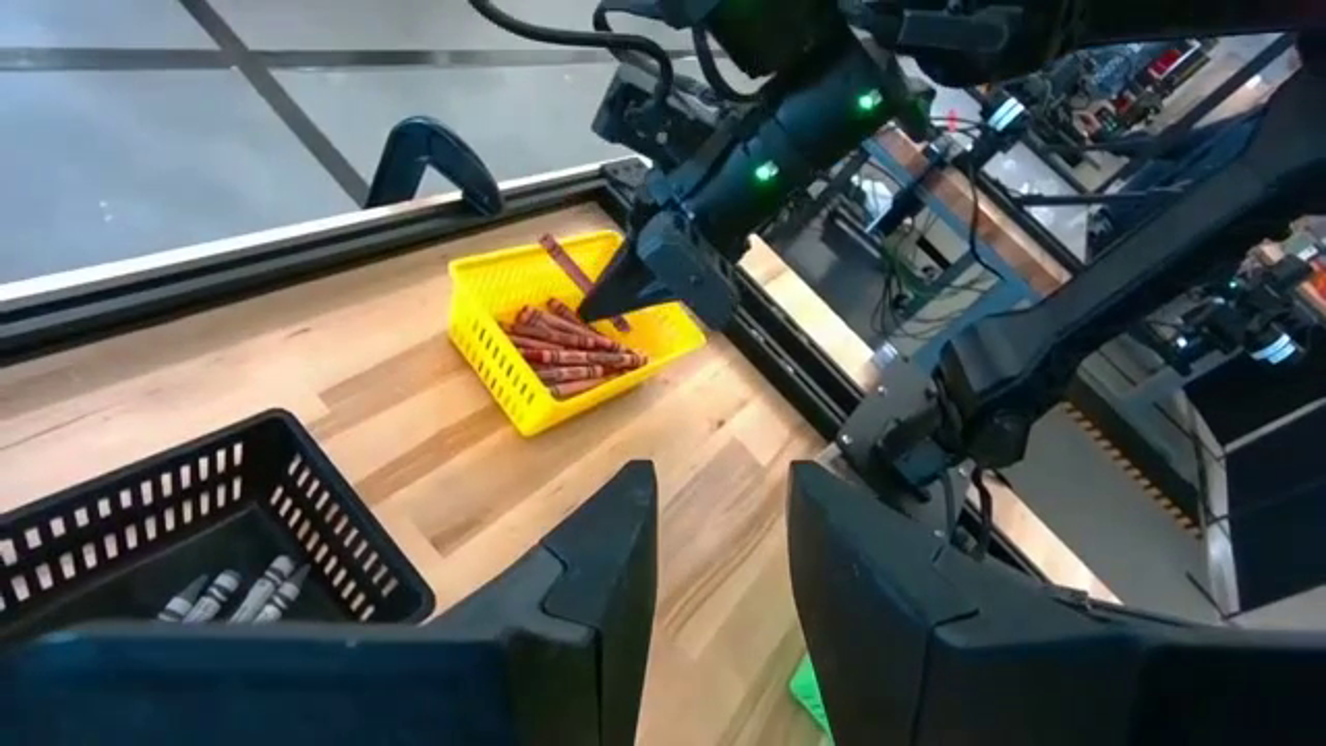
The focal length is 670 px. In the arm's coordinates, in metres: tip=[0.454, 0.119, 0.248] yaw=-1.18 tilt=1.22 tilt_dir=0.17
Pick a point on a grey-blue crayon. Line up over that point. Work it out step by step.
Grey-blue crayon: pixel (282, 566)
Going straight down, the gripper lands: below the picture
Error right in the picture ≈ -0.068 m
Error up in the picture ≈ 0.091 m
Picture right, in the arm's axes = (cos(yaw), sin(yaw)) = (cos(-1.18), sin(-1.18)) = (0.381, -0.925)
Picture up, in the arm's axes = (-sin(yaw), cos(yaw)) = (0.925, 0.381)
Move = error right × picture right + error up × picture up = -0.068 × (0.381, -0.925) + 0.091 × (0.925, 0.381) = (0.058, 0.098) m
Goal = tip + move = (0.454, 0.119) + (0.058, 0.098) = (0.512, 0.217) m
Length of the move = √(0.058² + 0.098²) = 0.114 m
Already lined up (within 0.02 m)? 0.114 ≥ 0.02, so no
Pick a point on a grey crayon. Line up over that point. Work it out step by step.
Grey crayon: pixel (181, 604)
Going straight down, the gripper lands: below the picture
Error right in the picture ≈ -0.097 m
Error up in the picture ≈ 0.066 m
Picture right, in the arm's axes = (cos(yaw), sin(yaw)) = (cos(-1.18), sin(-1.18)) = (0.381, -0.925)
Picture up, in the arm's axes = (-sin(yaw), cos(yaw)) = (0.925, 0.381)
Move = error right × picture right + error up × picture up = -0.097 × (0.381, -0.925) + 0.066 × (0.925, 0.381) = (0.024, 0.115) m
Goal = tip + move = (0.454, 0.119) + (0.024, 0.115) = (0.478, 0.234) m
Length of the move = √(0.024² + 0.115²) = 0.117 m
Already lined up (within 0.02 m)? 0.117 ≥ 0.02, so no
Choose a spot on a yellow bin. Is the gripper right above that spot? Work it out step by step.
Yellow bin: pixel (508, 278)
Going straight down, the gripper lands: below the picture
Error right in the picture ≈ -0.015 m
Error up in the picture ≈ 0.300 m
Picture right, in the arm's axes = (cos(yaw), sin(yaw)) = (cos(-1.18), sin(-1.18)) = (0.381, -0.925)
Picture up, in the arm's axes = (-sin(yaw), cos(yaw)) = (0.925, 0.381)
Move = error right × picture right + error up × picture up = -0.015 × (0.381, -0.925) + 0.300 × (0.925, 0.381) = (0.272, 0.128) m
Goal = tip + move = (0.454, 0.119) + (0.272, 0.128) = (0.726, 0.247) m
Length of the move = √(0.272² + 0.128²) = 0.301 m
Lined up (within 0.02 m)? 0.301 ≥ 0.02, so no
